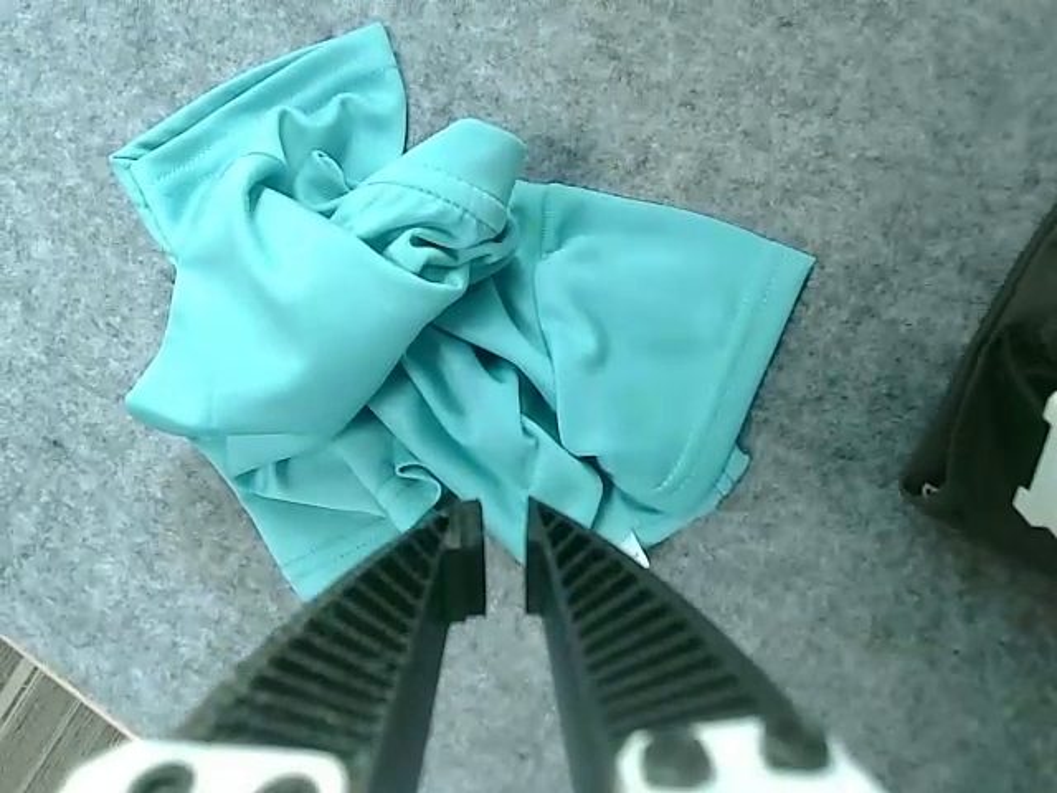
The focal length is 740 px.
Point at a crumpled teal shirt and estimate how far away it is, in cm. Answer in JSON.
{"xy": [380, 313], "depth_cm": 21.6}
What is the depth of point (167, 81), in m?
0.300
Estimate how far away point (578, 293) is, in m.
0.263
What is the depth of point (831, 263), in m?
0.270
